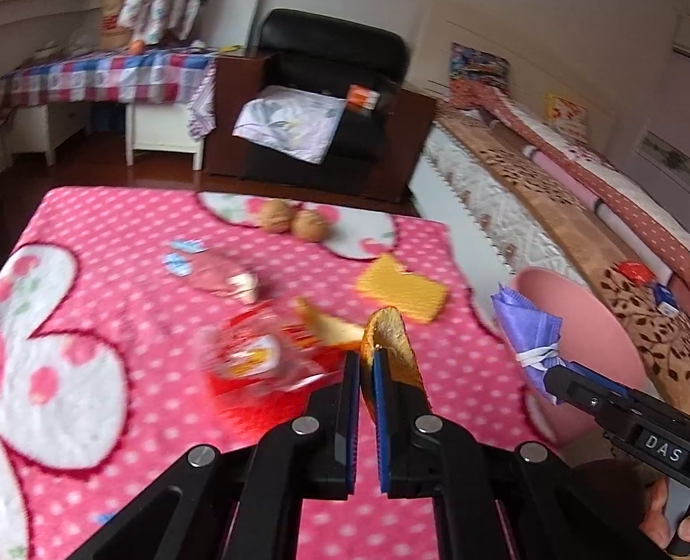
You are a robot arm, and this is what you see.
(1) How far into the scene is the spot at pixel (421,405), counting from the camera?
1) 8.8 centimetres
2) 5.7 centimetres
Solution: 1)
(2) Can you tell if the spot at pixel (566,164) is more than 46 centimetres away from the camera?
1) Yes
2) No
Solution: 1)
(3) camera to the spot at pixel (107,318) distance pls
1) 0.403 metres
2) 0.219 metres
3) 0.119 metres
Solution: 2)
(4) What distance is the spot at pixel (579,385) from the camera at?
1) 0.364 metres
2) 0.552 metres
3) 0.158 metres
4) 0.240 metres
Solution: 3)
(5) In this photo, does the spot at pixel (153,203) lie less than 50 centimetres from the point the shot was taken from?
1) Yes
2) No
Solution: 1)
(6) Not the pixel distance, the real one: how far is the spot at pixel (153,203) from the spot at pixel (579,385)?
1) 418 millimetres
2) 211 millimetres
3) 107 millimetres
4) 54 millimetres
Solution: 1)
